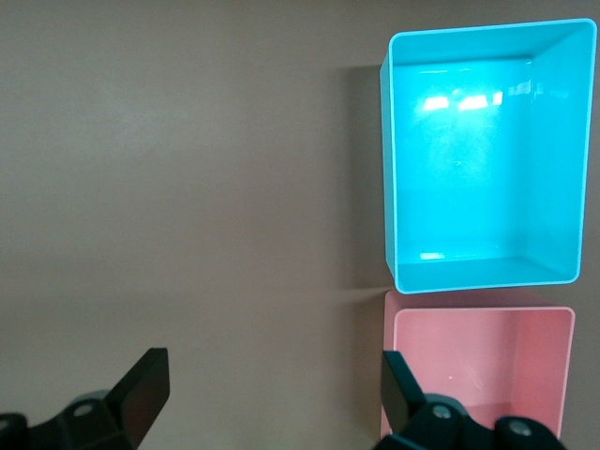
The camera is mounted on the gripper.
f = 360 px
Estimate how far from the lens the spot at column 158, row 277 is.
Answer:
55.9 centimetres.
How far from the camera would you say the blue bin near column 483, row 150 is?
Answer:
54.1 centimetres.
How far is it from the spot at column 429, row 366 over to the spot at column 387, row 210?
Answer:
27.3 centimetres.
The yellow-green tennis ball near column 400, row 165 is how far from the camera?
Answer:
I'd need a view that shows the yellow-green tennis ball, and this one doesn't.
